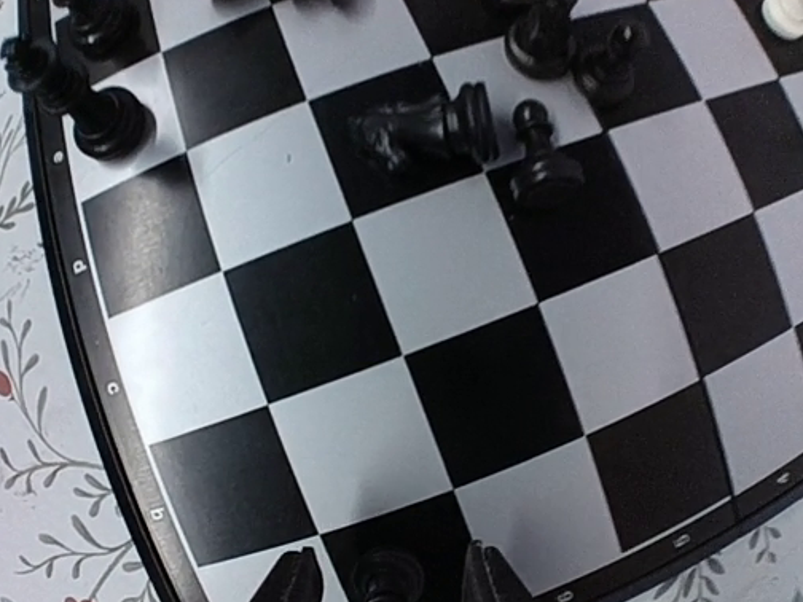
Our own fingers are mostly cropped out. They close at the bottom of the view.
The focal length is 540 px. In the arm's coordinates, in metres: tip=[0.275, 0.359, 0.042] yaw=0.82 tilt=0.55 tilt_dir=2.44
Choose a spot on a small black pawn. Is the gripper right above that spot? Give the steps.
Small black pawn: at (387, 590)
Going straight down, the gripper lands at: (390, 543)
Gap right in the image: about -0.001 m
Gap up in the image: about -0.011 m
Image right, in the arm's axes = (cos(yaw), sin(yaw)) = (cos(0.82), sin(0.82)) = (0.682, 0.731)
Image up, in the arm's axes = (-sin(yaw), cos(yaw)) = (-0.731, 0.682)
Move = gap right * image right + gap up * image up = -0.001 * (0.682, 0.731) + (-0.011) * (-0.731, 0.682) = (0.007, -0.008) m
Target = tip + move = (0.275, 0.359) + (0.007, -0.008) = (0.282, 0.351) m
Distance to move = sqrt(0.007^2 + (-0.008)^2) = 0.011 m
Lined up (within 0.02 m)? 0.011 < 0.02, so yes
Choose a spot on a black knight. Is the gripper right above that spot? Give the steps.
Black knight: at (421, 126)
Going straight down, the gripper lands at: (390, 543)
Gap right in the image: about 0.008 m
Gap up in the image: about 0.088 m
Image right, in the arm's axes = (cos(yaw), sin(yaw)) = (cos(0.82), sin(0.82)) = (0.682, 0.731)
Image up, in the arm's axes = (-sin(yaw), cos(yaw)) = (-0.731, 0.682)
Move = gap right * image right + gap up * image up = 0.008 * (0.682, 0.731) + 0.088 * (-0.731, 0.682) = (-0.059, 0.066) m
Target = tip + move = (0.275, 0.359) + (-0.059, 0.066) = (0.216, 0.425) m
Distance to move = sqrt((-0.059)^2 + 0.066^2) = 0.089 m
Lined up (within 0.02 m)? 0.089 >= 0.02, so no
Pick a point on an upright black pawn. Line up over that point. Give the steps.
Upright black pawn: at (545, 169)
Going straight down, the gripper lands at: (390, 543)
Gap right in the image: about 0.032 m
Gap up in the image: about 0.077 m
Image right, in the arm's axes = (cos(yaw), sin(yaw)) = (cos(0.82), sin(0.82)) = (0.682, 0.731)
Image up, in the arm's axes = (-sin(yaw), cos(yaw)) = (-0.731, 0.682)
Move = gap right * image right + gap up * image up = 0.032 * (0.682, 0.731) + 0.077 * (-0.731, 0.682) = (-0.034, 0.076) m
Target = tip + move = (0.275, 0.359) + (-0.034, 0.076) = (0.241, 0.435) m
Distance to move = sqrt((-0.034)^2 + 0.076^2) = 0.083 m
Lined up to begin with (within 0.02 m)? 0.083 >= 0.02, so no
